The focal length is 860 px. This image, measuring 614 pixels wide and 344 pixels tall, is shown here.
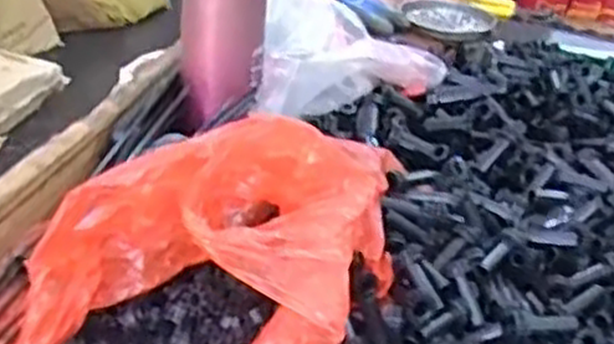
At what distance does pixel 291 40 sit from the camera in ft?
2.40

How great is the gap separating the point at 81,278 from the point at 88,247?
0.098 feet

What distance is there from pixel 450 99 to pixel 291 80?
160 mm

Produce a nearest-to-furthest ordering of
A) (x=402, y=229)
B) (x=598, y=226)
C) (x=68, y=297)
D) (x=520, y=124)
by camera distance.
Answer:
(x=68, y=297), (x=402, y=229), (x=598, y=226), (x=520, y=124)

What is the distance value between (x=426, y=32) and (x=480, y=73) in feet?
1.10

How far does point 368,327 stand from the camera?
1.522ft

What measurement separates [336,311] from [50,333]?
5.98 inches

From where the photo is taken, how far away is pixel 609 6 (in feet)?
4.77

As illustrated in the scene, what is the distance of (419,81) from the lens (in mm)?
711

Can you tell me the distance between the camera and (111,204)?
48.4 cm

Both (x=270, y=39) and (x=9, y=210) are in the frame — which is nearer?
(x=9, y=210)

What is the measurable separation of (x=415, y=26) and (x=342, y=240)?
70.4cm

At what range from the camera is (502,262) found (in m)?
0.50

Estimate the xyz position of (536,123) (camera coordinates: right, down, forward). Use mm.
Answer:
(185, -39, 682)

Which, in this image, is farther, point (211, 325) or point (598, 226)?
point (598, 226)

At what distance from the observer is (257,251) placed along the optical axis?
417 millimetres

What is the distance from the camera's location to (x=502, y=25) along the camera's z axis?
3.637 ft

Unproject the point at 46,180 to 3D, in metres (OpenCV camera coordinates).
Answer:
(-0.166, 0.005, 0.557)

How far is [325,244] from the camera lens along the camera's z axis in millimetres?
421

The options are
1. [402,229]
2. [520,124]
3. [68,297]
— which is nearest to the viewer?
[68,297]

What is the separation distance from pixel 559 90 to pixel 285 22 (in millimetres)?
241

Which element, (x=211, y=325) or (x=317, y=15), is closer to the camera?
(x=211, y=325)

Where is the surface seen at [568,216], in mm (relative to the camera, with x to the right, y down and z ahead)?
(164, 28, 531)
